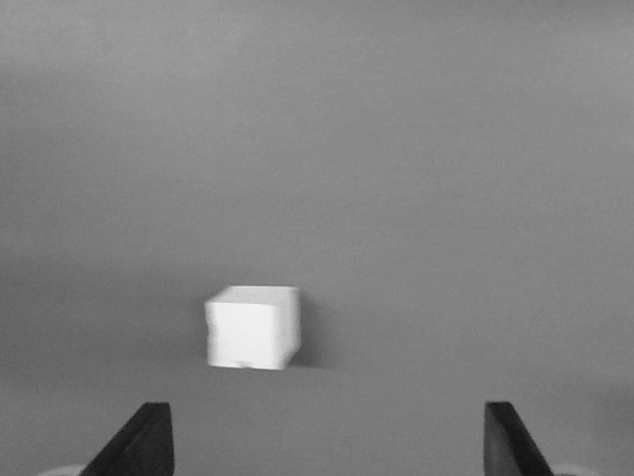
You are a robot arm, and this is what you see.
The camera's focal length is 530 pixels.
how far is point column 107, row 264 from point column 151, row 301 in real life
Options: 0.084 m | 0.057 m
0.057 m
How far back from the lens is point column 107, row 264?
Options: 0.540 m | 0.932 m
0.540 m
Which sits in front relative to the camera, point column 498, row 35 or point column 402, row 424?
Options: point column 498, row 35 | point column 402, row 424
point column 498, row 35
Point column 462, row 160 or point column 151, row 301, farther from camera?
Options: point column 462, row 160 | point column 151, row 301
point column 151, row 301
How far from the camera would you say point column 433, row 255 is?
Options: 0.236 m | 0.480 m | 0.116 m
0.480 m
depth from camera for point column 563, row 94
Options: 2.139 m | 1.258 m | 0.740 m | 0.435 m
0.435 m
